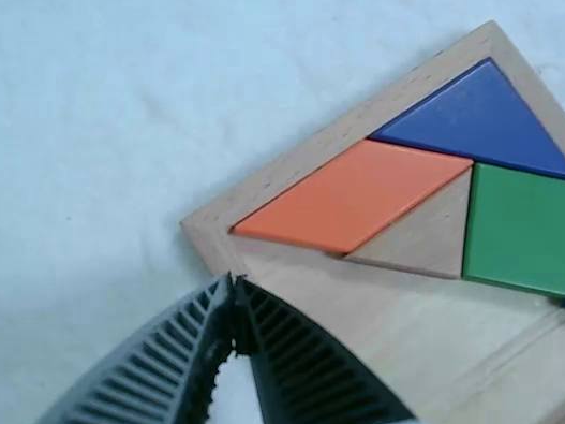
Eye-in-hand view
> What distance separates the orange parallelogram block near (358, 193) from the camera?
roughly 5.6in
